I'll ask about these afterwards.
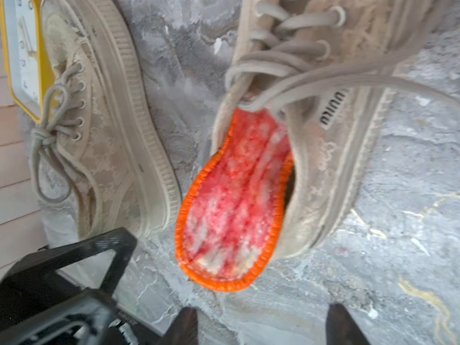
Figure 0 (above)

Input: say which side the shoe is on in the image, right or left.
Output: left
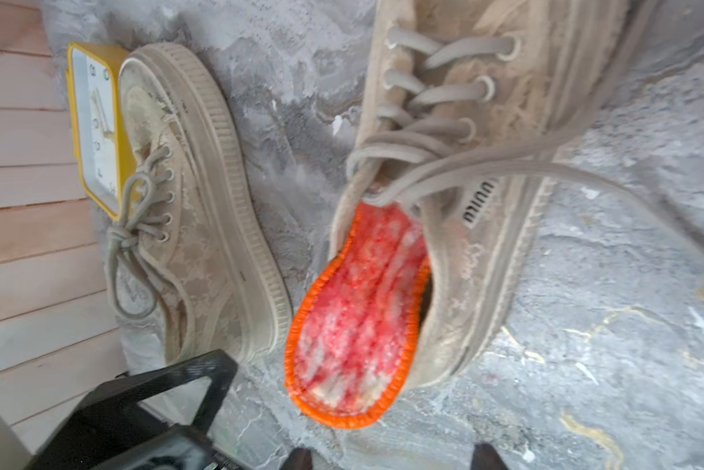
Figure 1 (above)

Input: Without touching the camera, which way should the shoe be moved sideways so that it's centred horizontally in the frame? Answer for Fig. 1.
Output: right
